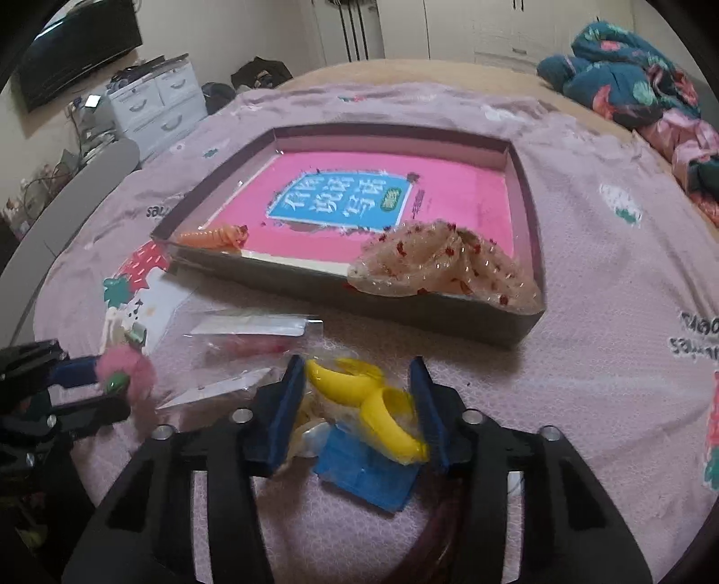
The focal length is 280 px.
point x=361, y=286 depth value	11.7 cm
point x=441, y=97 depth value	39.3 cm
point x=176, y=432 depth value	6.3 cm
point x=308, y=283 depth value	15.4 cm
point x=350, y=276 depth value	11.7 cm
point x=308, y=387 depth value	11.0 cm
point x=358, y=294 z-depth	14.4 cm
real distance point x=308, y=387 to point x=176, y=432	5.9 cm
